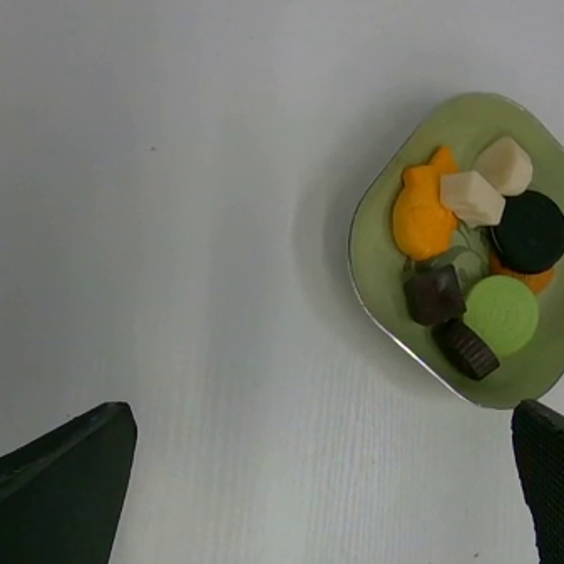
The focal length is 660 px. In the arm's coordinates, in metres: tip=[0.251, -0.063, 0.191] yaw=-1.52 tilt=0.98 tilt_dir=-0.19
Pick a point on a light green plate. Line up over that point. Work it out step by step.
Light green plate: pixel (469, 123)
Spot straight below the gripper: (198, 399)
Gap right in the image: about 0.136 m
Gap up in the image: about 0.143 m
Image right, in the arm's axes = (cos(yaw), sin(yaw)) = (cos(-1.52), sin(-1.52)) = (0.051, -0.999)
Image up, in the arm's axes = (-sin(yaw), cos(yaw)) = (0.999, 0.051)
Move = gap right * image right + gap up * image up = 0.136 * (0.051, -0.999) + 0.143 * (0.999, 0.051) = (0.150, -0.129) m
Target = tip + move = (0.251, -0.063) + (0.150, -0.129) = (0.401, -0.192) m
Distance to move = sqrt(0.150^2 + (-0.129)^2) = 0.198 m
Lined up to begin with (within 0.02 m)? 0.198 >= 0.02, so no
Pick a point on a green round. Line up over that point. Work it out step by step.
Green round: pixel (502, 307)
Spot straight below the gripper: (198, 399)
Gap right in the image: about 0.160 m
Gap up in the image: about 0.048 m
Image right, in the arm's axes = (cos(yaw), sin(yaw)) = (cos(-1.52), sin(-1.52)) = (0.051, -0.999)
Image up, in the arm's axes = (-sin(yaw), cos(yaw)) = (0.999, 0.051)
Move = gap right * image right + gap up * image up = 0.160 * (0.051, -0.999) + 0.048 * (0.999, 0.051) = (0.056, -0.157) m
Target = tip + move = (0.251, -0.063) + (0.056, -0.157) = (0.307, -0.220) m
Distance to move = sqrt(0.056^2 + (-0.157)^2) = 0.167 m
Lined up to begin with (within 0.02 m)? 0.167 >= 0.02, so no
